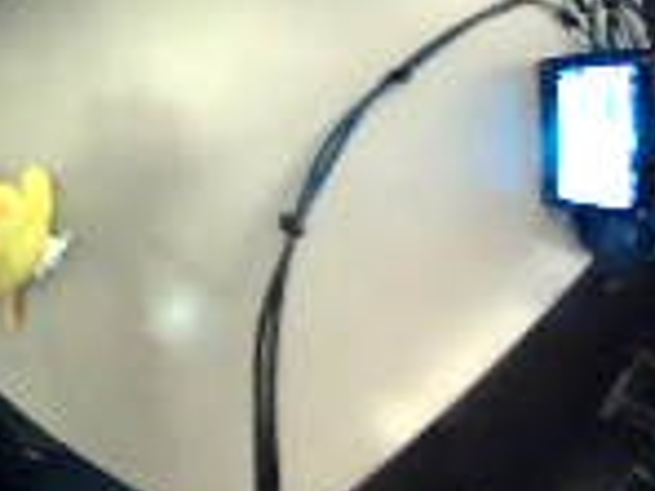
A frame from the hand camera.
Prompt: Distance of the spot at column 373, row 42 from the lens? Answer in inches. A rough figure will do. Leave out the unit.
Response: 7

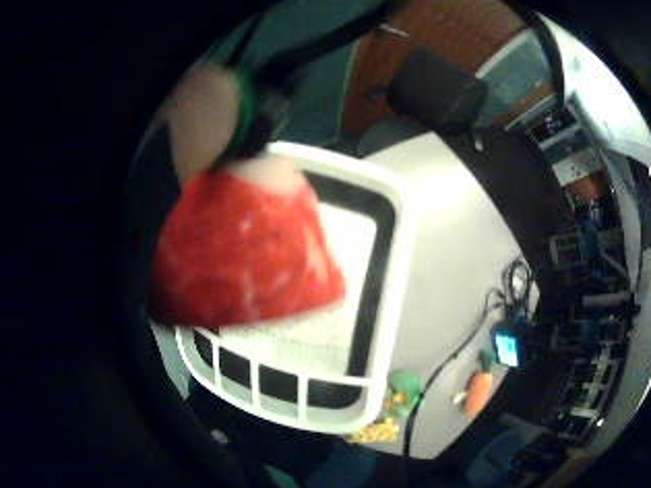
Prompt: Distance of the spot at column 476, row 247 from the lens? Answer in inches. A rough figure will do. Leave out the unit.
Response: 11

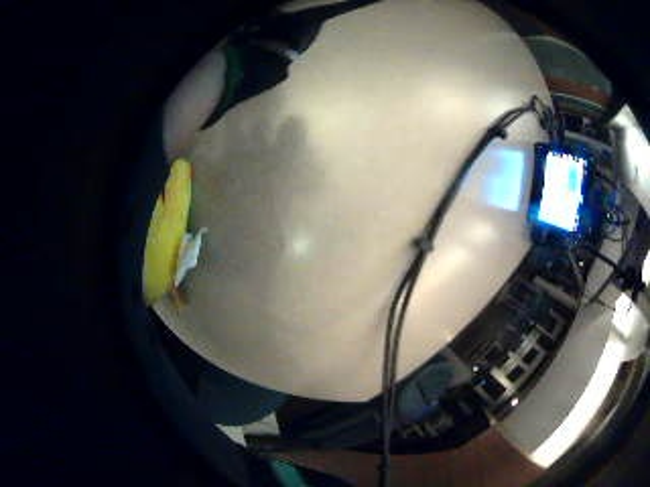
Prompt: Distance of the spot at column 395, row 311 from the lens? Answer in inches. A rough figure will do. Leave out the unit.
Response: 5

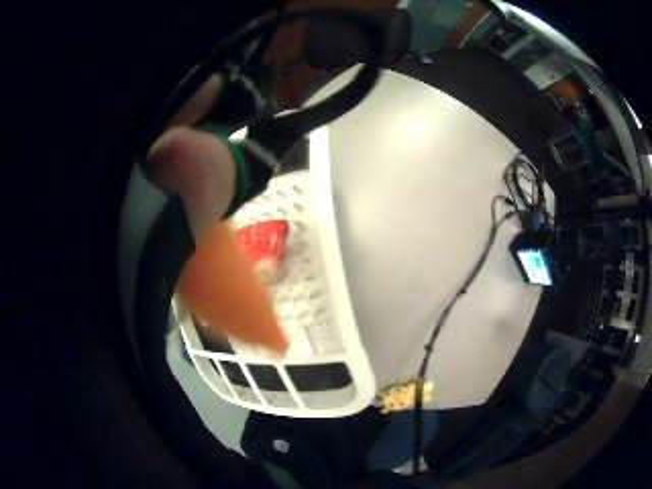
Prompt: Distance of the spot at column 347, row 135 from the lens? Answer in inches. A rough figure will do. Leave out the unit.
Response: 10

